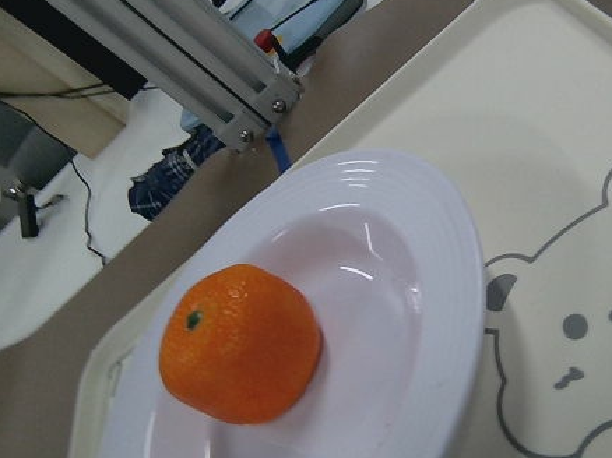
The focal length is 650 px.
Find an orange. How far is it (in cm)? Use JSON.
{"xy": [243, 338], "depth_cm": 25.2}
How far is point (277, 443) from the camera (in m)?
0.272
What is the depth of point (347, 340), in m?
0.277
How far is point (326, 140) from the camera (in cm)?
38.8
